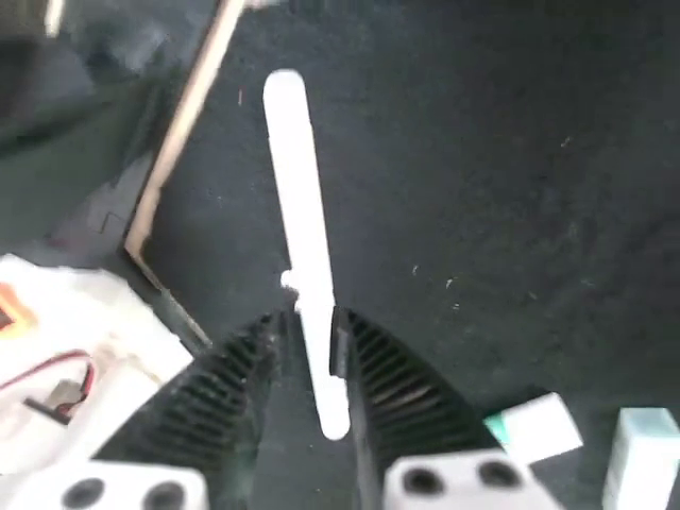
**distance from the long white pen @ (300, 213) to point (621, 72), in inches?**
3.9 inches.

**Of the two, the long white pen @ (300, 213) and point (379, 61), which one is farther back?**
The long white pen @ (300, 213).

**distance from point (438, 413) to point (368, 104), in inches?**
3.5 inches.

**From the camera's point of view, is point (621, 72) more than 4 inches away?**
Yes.

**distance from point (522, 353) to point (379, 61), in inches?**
4.6 inches.

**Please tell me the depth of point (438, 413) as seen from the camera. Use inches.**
3.6 inches.

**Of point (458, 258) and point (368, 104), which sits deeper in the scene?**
Point (458, 258).

